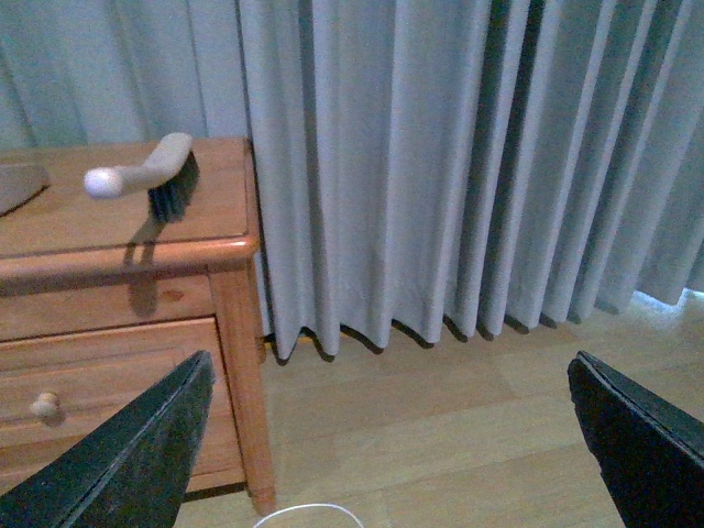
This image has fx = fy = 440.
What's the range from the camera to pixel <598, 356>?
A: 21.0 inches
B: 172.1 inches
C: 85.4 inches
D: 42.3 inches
D
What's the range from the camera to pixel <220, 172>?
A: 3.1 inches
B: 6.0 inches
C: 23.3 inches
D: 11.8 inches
C
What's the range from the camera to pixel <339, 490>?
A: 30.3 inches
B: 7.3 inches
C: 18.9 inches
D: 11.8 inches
A
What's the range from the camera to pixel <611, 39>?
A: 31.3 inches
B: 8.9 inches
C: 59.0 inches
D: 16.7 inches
A
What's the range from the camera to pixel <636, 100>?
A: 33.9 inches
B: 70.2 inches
A
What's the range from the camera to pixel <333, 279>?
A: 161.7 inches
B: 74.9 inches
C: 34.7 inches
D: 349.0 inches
C
